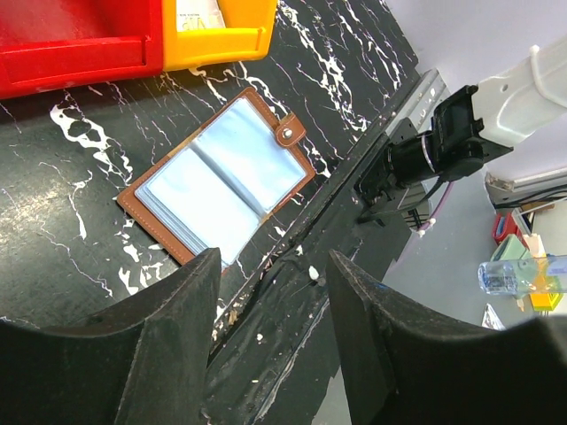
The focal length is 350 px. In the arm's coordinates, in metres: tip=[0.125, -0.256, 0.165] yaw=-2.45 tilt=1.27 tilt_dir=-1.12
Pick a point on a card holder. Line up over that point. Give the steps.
Card holder: pixel (288, 130)
Where the gripper would land: (151, 287)
Offset right in the image ≈ 0.085 m
Offset up in the image ≈ 0.141 m
Image right, in the arm's axes = (cos(yaw), sin(yaw)) = (cos(-2.45), sin(-2.45)) = (-0.770, -0.638)
Image up, in the arm's axes = (-sin(yaw), cos(yaw)) = (0.638, -0.770)
Move = offset right × image right + offset up × image up = 0.085 × (-0.770, -0.638) + 0.141 × (0.638, -0.770) = (0.025, -0.163) m
New position = tip + move = (0.125, -0.256) + (0.025, -0.163) = (0.150, -0.419) m
Distance to move = √(0.025² + (-0.163)²) = 0.165 m
Lined up to begin with (within 0.02 m)? 0.165 ≥ 0.02, so no
